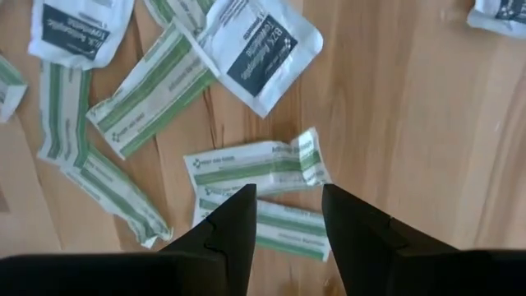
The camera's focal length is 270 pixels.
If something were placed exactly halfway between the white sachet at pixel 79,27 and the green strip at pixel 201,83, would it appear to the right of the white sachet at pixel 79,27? yes
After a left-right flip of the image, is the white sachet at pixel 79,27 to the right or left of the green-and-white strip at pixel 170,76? right
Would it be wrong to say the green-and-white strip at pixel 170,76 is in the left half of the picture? no
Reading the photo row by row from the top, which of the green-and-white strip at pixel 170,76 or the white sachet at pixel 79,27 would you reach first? the white sachet
